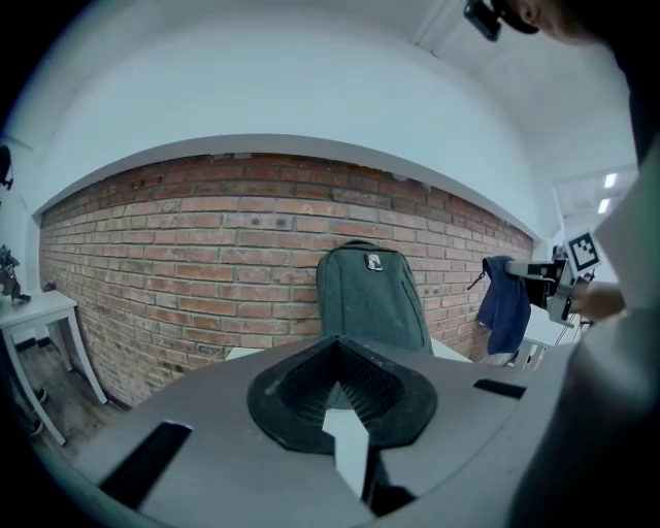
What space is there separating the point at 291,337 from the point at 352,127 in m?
0.701

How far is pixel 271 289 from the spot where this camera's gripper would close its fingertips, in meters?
0.425

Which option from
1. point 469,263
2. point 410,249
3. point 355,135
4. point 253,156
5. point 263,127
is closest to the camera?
point 263,127

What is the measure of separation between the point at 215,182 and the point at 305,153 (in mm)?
331

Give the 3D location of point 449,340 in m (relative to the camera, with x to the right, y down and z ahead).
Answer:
(0.622, 0.420, 0.653)

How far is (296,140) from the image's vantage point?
0.371 metres

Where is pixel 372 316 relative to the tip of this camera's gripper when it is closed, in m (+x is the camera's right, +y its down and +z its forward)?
(0.079, 0.062, 0.203)

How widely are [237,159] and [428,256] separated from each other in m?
0.839

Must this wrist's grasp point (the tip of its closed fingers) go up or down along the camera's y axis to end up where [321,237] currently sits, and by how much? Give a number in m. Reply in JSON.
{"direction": "up", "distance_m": 0.134}

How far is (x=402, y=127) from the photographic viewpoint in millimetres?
402

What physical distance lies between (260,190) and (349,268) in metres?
0.389

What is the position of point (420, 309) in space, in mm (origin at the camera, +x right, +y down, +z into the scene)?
(222, 121, 349)

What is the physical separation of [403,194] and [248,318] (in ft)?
2.453

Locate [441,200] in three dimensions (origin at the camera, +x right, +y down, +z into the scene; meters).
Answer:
(0.522, -0.291, 0.616)

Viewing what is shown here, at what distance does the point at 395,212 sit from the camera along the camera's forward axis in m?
0.565

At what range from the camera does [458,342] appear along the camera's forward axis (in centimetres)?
67.2

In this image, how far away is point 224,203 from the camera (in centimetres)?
44.2

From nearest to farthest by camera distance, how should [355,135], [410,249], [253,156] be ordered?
[355,135]
[253,156]
[410,249]

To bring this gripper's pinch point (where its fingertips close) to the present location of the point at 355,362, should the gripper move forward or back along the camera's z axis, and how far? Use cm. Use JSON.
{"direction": "back", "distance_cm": 2.5}

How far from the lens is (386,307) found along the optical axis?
328mm

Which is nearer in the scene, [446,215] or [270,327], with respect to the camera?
[270,327]

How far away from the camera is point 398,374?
0.189ft

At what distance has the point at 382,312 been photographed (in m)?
0.318

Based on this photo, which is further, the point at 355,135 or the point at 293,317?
the point at 293,317

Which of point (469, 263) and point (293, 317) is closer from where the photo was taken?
point (293, 317)

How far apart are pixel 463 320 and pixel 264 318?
978 millimetres

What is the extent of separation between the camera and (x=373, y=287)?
37.0 cm
